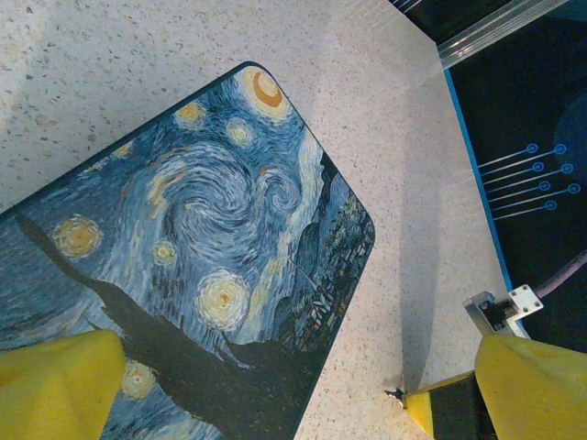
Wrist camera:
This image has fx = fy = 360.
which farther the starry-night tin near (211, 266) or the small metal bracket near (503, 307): the small metal bracket
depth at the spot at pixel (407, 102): 53.0 cm
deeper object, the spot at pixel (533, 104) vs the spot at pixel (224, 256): the spot at pixel (533, 104)
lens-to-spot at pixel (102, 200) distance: 11.5 cm
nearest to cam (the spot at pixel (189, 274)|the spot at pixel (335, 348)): the spot at pixel (189, 274)
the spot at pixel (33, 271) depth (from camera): 9.7 cm
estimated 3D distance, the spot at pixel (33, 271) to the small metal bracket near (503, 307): 30.9 cm
